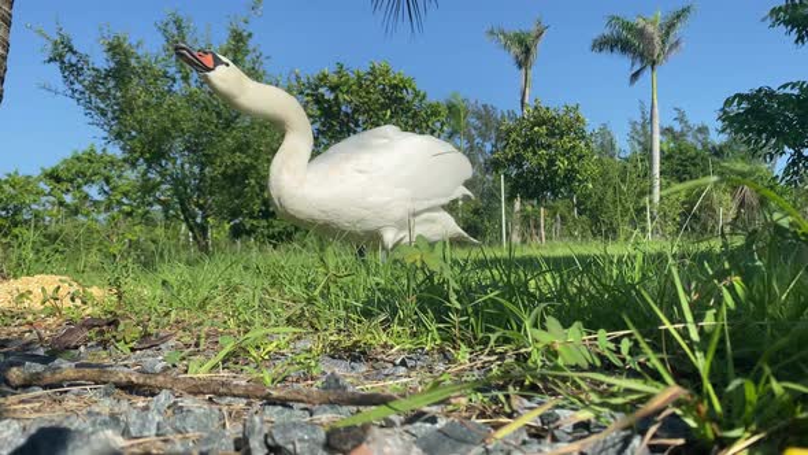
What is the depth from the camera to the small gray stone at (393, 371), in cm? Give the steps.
Edges: (379, 371), (408, 370)
Physical size across the line of sight ≈ 2.5 cm
Apparent size = sqrt((408 - 379)^2 + (371 - 370)^2) = 29 px
Focal length ≈ 560 px
Distance from the camera = focal length * physical size / apparent size = 560 * 2.5 / 29 = 48.3 cm
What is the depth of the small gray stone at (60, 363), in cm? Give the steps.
Edges: (49, 364), (74, 363)
Physical size across the line of sight ≈ 2.4 cm
Apparent size = sqrt((74 - 49)^2 + (364 - 363)^2) = 25 px
Distance from the camera = focal length * physical size / apparent size = 560 * 2.4 / 25 = 53.8 cm
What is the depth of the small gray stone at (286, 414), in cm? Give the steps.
Edges: (262, 413), (310, 416)
Physical size across the line of sight ≈ 3.0 cm
Apparent size = sqrt((310 - 262)^2 + (416 - 413)^2) = 48 px
Distance from the camera = focal length * physical size / apparent size = 560 * 3.0 / 48 = 35.0 cm
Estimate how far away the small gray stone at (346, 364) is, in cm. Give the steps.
Edges: (319, 363), (367, 368)
Physical size across the line of sight ≈ 4.3 cm
Apparent size = sqrt((367 - 319)^2 + (368 - 363)^2) = 48 px
Distance from the camera = focal length * physical size / apparent size = 560 * 4.3 / 48 = 50.2 cm
